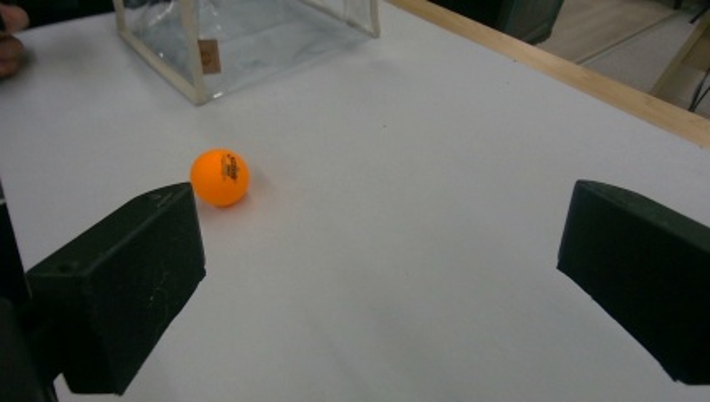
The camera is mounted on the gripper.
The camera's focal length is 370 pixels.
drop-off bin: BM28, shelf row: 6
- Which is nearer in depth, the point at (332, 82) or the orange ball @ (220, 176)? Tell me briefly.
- The orange ball @ (220, 176) is closest.
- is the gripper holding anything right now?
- no, its jaws are open and there's nothing held between them.
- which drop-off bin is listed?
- bin BM28
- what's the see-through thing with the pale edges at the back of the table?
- it looks like a clear box or container.
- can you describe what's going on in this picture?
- a gripper with two dark jaws is open over a white tabletop with an orange ball on it. behind the ball there's a clear, see-through container with pale edges. part of someone's hand shows at the upper left, and the table has a wood-coloured edge.
